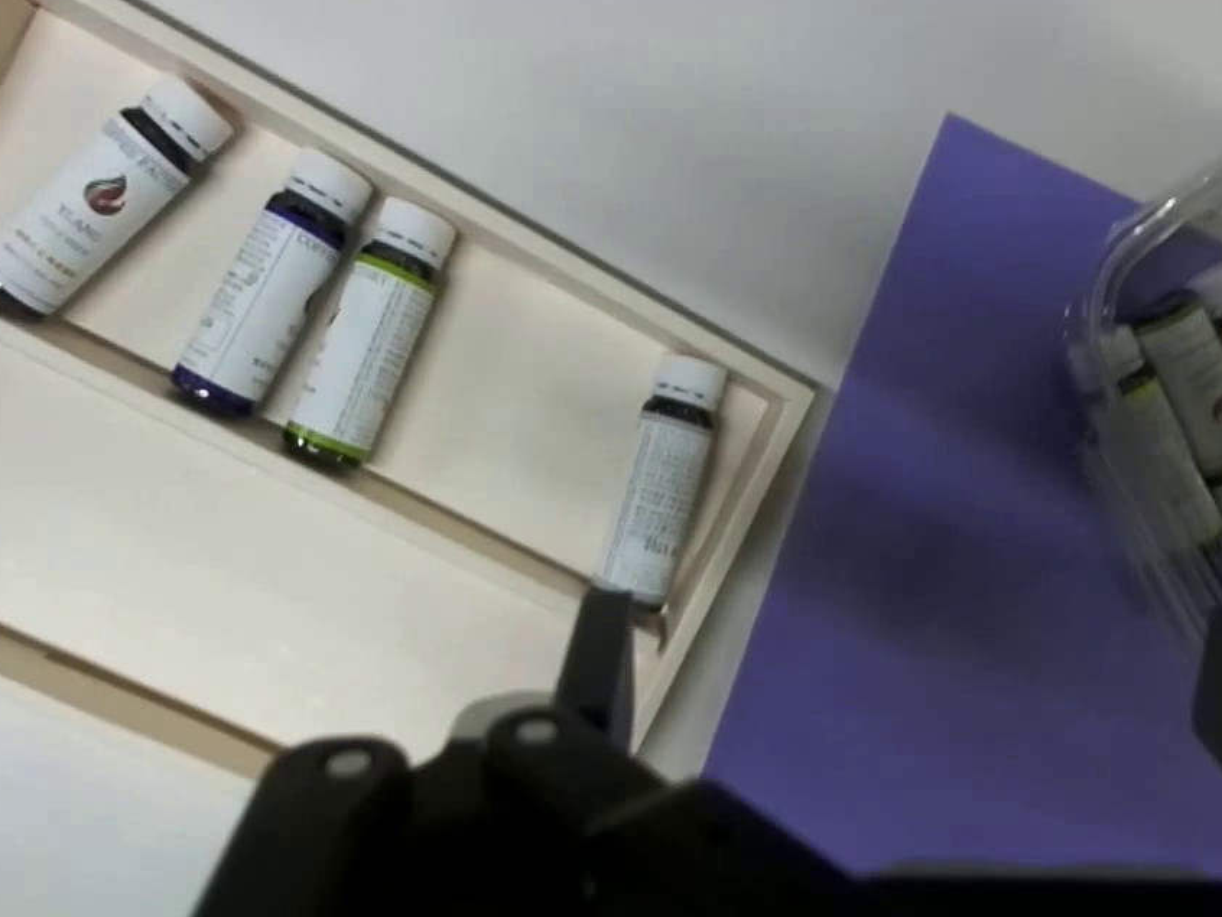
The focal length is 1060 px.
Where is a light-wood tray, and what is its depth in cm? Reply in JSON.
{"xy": [259, 604], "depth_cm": 32.5}
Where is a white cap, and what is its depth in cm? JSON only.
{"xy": [322, 178], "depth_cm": 30.1}
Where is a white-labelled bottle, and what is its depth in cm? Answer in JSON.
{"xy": [117, 182], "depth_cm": 29.2}
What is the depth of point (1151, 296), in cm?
36.0
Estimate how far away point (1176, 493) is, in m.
0.350
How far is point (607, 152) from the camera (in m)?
0.335
